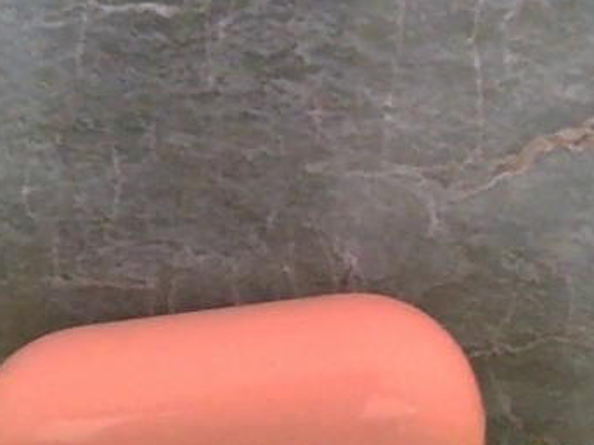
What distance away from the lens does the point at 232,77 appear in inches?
3.17

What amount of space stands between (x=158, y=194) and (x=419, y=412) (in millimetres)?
40

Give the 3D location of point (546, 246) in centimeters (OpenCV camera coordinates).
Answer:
(3.2, 0.3, 9.0)

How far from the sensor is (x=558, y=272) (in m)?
0.09

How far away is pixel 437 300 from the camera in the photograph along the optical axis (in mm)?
90

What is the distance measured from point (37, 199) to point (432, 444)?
5.4 cm

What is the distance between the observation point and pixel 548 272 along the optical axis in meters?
0.09

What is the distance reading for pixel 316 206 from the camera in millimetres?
85

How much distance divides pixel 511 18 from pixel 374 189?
2.6 cm

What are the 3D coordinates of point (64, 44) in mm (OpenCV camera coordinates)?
(-27, -21, 78)

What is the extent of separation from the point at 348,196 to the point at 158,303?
28 mm

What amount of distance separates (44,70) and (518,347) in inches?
2.78

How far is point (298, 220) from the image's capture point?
8.6 centimetres

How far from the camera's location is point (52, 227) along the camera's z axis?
0.272 ft

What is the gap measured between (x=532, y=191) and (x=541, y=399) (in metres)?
0.03

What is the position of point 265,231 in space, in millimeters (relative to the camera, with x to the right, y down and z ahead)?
(-4, 1, 86)

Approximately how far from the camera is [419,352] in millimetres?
76

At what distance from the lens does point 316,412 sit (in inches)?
2.85
